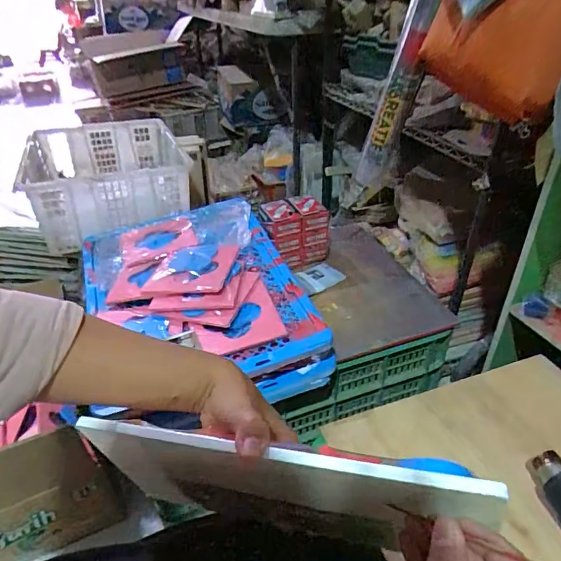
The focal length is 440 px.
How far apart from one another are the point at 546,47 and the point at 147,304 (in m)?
0.67

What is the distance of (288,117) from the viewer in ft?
6.03

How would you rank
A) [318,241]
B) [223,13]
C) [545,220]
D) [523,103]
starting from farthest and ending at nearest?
[223,13]
[318,241]
[545,220]
[523,103]

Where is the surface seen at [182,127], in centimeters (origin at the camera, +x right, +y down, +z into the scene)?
(-49.0, -76.8, 221.2)

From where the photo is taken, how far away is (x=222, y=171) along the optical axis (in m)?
1.94

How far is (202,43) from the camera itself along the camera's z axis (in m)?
2.53

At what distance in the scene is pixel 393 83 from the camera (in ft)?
2.55

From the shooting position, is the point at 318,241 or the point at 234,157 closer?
the point at 318,241

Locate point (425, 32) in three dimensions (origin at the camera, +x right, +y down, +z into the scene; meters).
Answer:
(0.223, -0.381, 0.677)

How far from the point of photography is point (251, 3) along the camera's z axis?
1.52 m

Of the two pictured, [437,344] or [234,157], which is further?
[234,157]

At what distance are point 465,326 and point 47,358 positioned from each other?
1.03 m

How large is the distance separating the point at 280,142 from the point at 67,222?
3.649 feet

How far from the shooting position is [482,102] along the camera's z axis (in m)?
0.63

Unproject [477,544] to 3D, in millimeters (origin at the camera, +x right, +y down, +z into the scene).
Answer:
(107, 143, 239)

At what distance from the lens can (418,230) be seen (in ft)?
3.80

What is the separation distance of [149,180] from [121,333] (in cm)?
64.2

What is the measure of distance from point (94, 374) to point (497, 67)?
61.1 cm

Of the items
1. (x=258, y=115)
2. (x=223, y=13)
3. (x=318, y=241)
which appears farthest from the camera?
(x=258, y=115)

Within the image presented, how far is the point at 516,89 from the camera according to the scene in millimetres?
593

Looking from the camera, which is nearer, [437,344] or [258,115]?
[437,344]

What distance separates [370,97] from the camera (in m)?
1.18

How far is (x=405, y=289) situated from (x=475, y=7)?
0.49 meters
